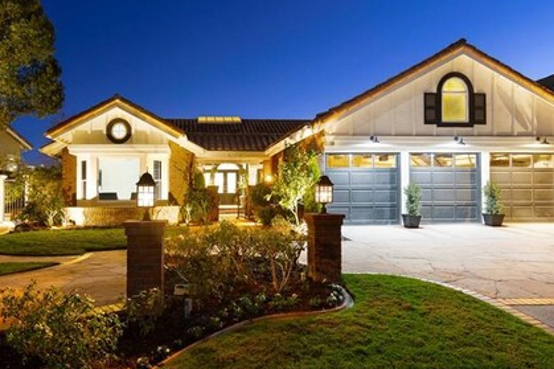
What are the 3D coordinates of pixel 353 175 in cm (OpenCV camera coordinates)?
(286, -39, 1634)

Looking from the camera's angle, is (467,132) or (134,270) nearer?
(134,270)

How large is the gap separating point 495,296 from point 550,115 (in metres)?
12.9

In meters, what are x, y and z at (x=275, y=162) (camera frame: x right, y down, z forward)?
(-0.11, -1.07, 19.44)

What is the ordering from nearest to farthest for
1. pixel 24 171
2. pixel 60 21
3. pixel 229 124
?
pixel 24 171, pixel 229 124, pixel 60 21

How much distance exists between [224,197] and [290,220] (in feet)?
37.4

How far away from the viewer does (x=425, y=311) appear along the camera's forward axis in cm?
565

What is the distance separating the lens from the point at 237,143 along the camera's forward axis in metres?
21.2

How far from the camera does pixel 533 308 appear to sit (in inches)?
253

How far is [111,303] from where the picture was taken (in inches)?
226

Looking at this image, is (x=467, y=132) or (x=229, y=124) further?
(x=229, y=124)

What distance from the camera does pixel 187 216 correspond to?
1614 cm

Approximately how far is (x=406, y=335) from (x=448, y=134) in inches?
518

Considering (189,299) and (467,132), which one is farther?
(467,132)

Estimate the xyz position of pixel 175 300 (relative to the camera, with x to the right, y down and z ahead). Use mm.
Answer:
(-1328, 1489, 5466)

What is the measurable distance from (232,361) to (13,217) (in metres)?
15.2

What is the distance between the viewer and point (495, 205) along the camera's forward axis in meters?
16.4

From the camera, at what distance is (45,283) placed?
6914 mm

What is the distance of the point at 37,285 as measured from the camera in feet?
22.1

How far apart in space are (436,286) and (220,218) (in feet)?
42.6

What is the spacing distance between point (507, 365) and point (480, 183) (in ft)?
46.1

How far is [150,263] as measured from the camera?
5.36 meters

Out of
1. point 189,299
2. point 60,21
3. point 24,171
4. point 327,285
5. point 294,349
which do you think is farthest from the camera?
point 60,21
